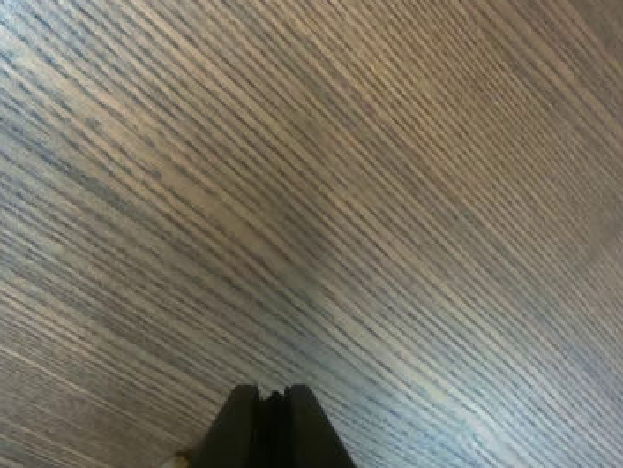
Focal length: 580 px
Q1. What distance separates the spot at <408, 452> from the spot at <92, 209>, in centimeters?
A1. 12.9

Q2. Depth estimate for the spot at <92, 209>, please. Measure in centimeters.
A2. 13.8

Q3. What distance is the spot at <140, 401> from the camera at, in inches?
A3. 6.1

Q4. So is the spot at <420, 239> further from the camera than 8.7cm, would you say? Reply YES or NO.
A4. YES

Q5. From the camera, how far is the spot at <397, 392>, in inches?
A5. 7.3

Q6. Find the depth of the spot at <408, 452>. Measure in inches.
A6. 7.6

